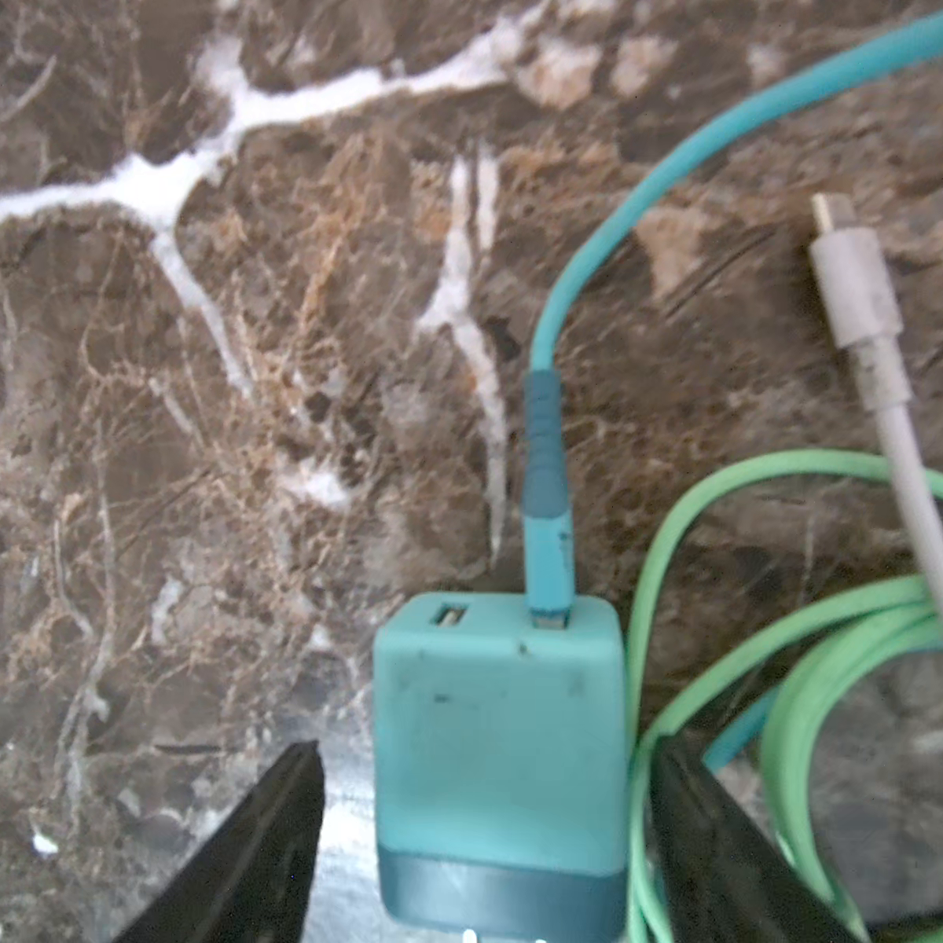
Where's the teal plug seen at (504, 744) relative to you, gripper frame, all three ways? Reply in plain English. Roughly 0.4 centimetres right, 1.5 centimetres up and 0.7 centimetres back.
